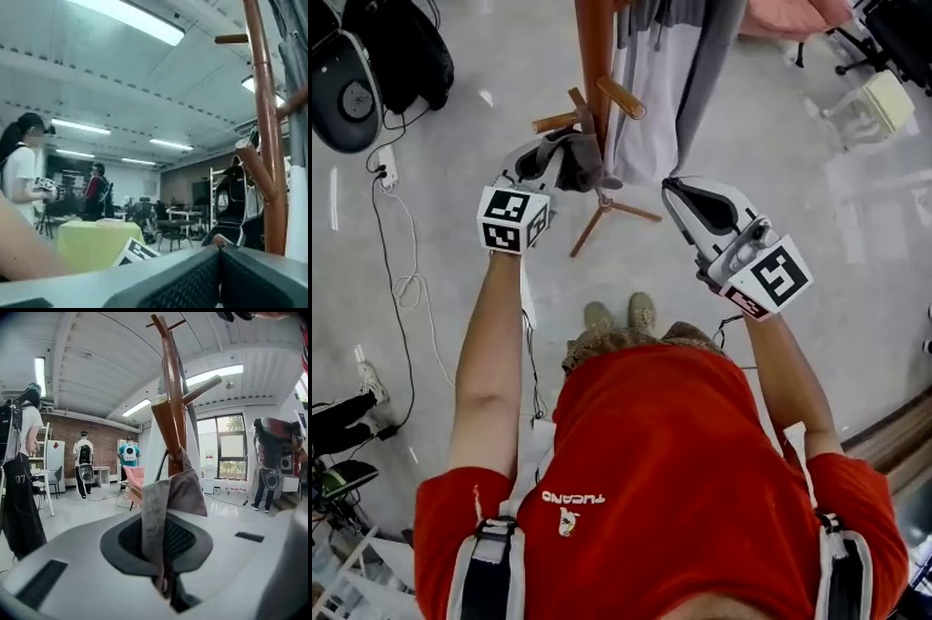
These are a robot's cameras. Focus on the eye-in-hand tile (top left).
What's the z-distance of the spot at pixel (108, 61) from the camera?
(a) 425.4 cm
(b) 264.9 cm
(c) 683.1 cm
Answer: b
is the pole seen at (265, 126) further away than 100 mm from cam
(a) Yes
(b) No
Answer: a
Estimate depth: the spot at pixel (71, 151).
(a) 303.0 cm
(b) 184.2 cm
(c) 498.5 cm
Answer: c
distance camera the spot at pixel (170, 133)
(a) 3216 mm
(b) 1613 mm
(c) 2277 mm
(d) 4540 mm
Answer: d
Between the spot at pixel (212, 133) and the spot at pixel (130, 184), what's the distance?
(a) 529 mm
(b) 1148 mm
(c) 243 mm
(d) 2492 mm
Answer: d
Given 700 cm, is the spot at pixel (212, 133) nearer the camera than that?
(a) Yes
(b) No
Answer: a
